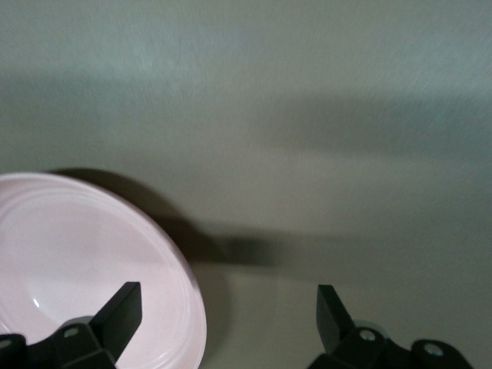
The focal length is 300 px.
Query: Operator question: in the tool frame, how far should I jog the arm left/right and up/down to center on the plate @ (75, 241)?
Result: 4.4 inches to the left, then 0.8 inches up.
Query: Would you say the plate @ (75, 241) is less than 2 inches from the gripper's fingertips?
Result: No.
